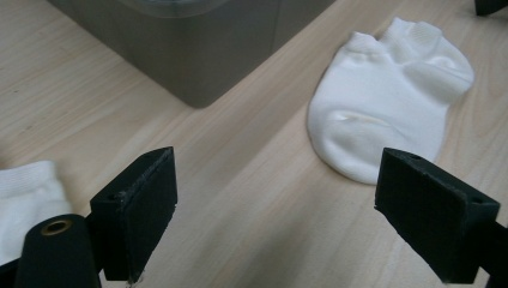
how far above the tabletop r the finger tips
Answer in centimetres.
3.6 cm
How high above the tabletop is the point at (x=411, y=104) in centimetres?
0.0 cm
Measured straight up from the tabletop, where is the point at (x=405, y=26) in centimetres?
1.6 cm
